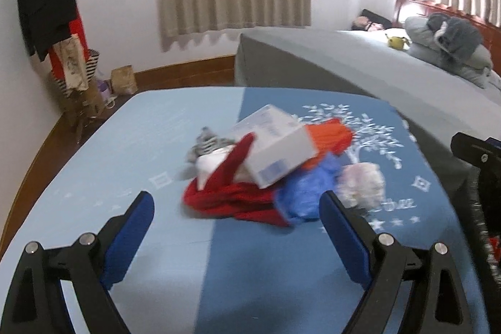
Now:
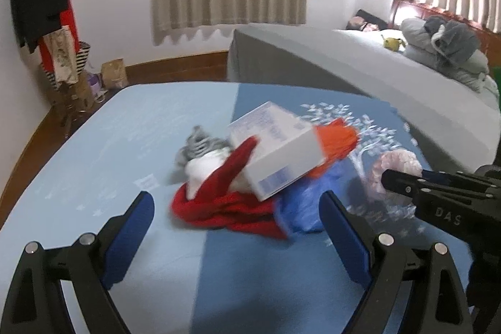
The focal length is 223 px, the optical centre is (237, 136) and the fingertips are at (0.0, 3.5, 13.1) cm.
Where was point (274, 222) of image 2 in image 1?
[274, 209]
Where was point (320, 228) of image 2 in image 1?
[316, 217]
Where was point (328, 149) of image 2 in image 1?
[319, 143]
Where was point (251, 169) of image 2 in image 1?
[250, 162]
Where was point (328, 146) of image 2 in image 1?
[320, 141]
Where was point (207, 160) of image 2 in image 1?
[214, 156]
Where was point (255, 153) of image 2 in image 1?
[253, 147]
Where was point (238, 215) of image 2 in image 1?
[242, 204]
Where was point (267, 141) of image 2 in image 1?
[265, 138]
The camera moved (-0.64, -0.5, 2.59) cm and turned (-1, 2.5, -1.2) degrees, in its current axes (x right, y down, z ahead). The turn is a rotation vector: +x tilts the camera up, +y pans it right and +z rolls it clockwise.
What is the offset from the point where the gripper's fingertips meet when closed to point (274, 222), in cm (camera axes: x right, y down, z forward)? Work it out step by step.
In image 1: (274, 209)
Lens distortion: small
With the camera's turn undone = (274, 209) rotated by (1, -2.5, 1.2) degrees = (262, 205)
Disparity in y = 205 - 222 = -17 px
Pixels from centre = 205 - 136 = 69 px
Depth = (focal length × move down - pixels from centre × move ahead) / disparity = (223 × (-0.5) - 69 × 2.59) / (-17) = (-111.5 - 178.71) / (-17) = -290.21 / (-17) = 17.1 cm
Right of the camera ≈ 3.0 cm
Down from the camera ≈ 7.0 cm
From the fingertips = (right, down, depth) - fingertips = (3.0, 7.0, 17.1) - (0.0, 3.5, 13.1) = (3.0, 3.5, 4.0) cm
Would closing now pinch that exact spot? no
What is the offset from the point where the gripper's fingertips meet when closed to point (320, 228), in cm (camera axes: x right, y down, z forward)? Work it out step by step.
In image 1: (316, 217)
Lens distortion: too large to triangulate
Estimated depth ≈ 16.5 cm
Right of the camera ≈ 6.8 cm
Down from the camera ≈ 7.7 cm
From the fingertips = (right, down, depth) - fingertips = (6.8, 7.7, 16.5) - (0.0, 3.5, 13.1) = (6.8, 4.2, 3.4) cm
Would closing now pinch that exact spot? no
